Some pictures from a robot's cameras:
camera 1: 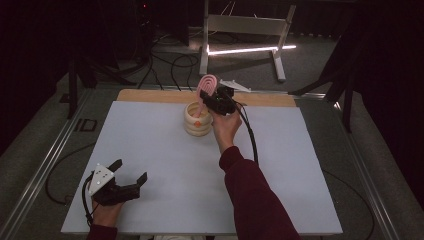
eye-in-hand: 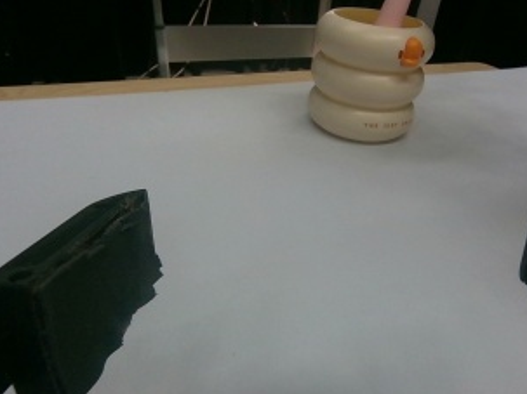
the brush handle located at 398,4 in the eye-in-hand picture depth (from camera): 30.5 cm.
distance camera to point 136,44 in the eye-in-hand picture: 166.7 cm.
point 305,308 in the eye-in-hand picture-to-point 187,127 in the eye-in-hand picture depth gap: 15.7 cm.
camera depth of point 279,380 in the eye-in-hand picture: 15.9 cm.
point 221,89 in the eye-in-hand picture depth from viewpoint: 42.7 cm.
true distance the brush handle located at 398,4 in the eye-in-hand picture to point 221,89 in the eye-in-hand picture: 20.6 cm.
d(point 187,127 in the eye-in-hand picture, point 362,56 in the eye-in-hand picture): 16.3 cm.
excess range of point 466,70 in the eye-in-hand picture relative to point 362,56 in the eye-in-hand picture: 31.2 cm.
